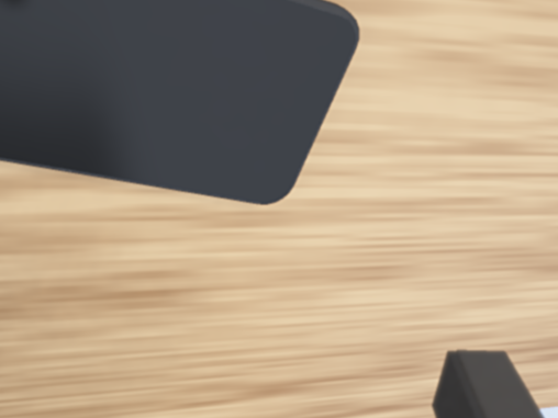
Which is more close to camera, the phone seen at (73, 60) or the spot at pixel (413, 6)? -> phone seen at (73, 60)
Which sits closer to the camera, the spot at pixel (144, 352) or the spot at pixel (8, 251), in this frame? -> spot at pixel (8, 251)
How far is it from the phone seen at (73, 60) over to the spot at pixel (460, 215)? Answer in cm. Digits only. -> 16.2
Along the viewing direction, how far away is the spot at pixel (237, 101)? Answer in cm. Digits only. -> 18.9
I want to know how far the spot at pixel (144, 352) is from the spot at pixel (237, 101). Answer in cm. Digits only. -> 11.6
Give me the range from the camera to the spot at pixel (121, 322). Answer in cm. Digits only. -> 23.6
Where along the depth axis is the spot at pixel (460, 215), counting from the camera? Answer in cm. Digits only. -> 25.7
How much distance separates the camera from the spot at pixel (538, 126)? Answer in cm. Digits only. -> 24.2
